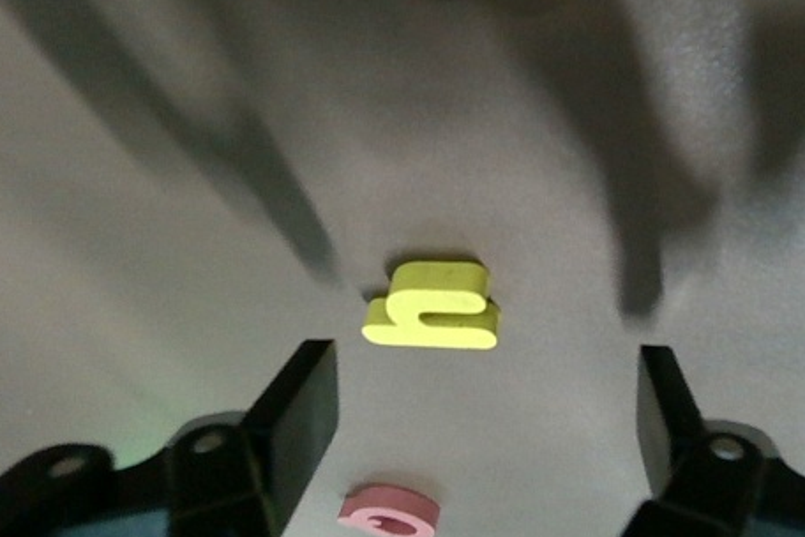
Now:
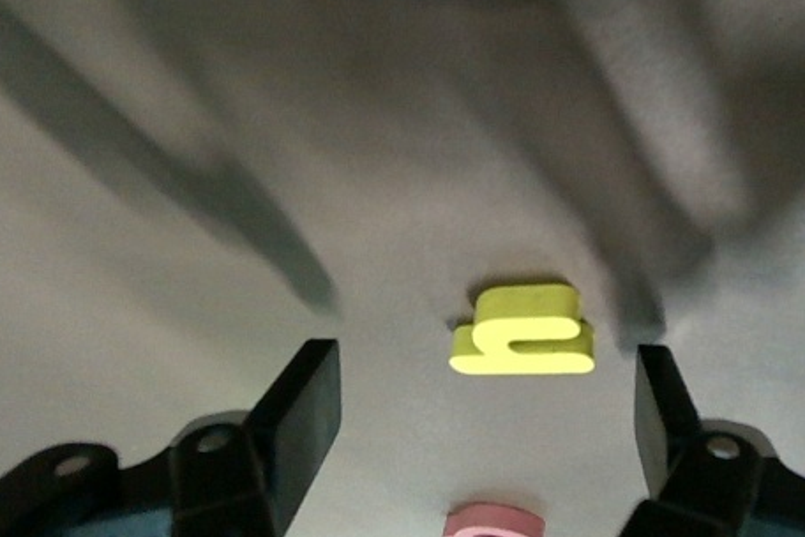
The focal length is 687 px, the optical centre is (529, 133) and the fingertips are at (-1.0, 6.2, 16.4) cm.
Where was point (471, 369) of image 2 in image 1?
[381, 339]
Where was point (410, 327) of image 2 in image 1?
[328, 296]
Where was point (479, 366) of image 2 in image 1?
[389, 337]
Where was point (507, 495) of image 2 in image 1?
[404, 476]
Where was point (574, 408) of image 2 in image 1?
[475, 385]
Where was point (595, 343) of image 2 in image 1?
[500, 322]
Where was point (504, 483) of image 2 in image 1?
[402, 462]
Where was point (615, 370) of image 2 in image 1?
[518, 349]
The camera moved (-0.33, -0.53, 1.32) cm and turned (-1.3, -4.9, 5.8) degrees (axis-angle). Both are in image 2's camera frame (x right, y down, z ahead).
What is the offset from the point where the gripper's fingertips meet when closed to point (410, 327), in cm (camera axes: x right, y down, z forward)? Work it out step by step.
Same point in image 1: (328, 296)
Lens distortion: small
Without the rotation = (328, 296) rotated by (1.3, 4.9, -5.8) degrees = (407, 293)
Parallax in y = 293 - 327 = -34 px
Pixels from centre = 293 - 133 = 160 px
Depth = (focal length * move down - pixels from centre * move ahead) / parallax = (687 * (-0.53) - 160 * 1.32) / (-34) = (-364.11 - 211.2) / (-34) = -575.31 / (-34) = 16.9 cm
Right of the camera = (x - centre x) * depth / focal length = (410 - 529) * 16.9 / 687 = -2.9 cm
Down from the camera = (y - centre y) * depth / focal length = (327 - 133) * 16.9 / 687 = 4.8 cm
From the fingertips = (right, down, depth) - fingertips = (-2.9, 4.8, 16.9) - (-1.0, 6.2, 16.4) = (-1.9, -1.4, 0.5) cm
Would closing now pinch that exact spot? maybe
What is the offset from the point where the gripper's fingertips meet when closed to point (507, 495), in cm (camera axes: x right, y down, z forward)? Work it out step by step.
Same point in image 1: (404, 476)
Lens distortion: small
Without the rotation = (404, 476) rotated by (1.3, 4.9, -5.8) degrees = (498, 461)
Parallax in y = 461 - 495 = -34 px
Pixels from centre = 461 - 133 = 328 px
Depth = (focal length * move down - pixels from centre * move ahead) / parallax = (687 * (-0.53) - 328 * 1.32) / (-34) = (-364.11 - 432.96) / (-34) = -797.07 / (-34) = 23.4 cm
Right of the camera ≈ -0.8 cm
Down from the camera ≈ 12.5 cm
From the fingertips = (right, down, depth) - fingertips = (-0.8, 12.5, 23.4) - (-1.0, 6.2, 16.4) = (0.2, 6.3, 7.0) cm
Would closing now pinch that exact spot? no
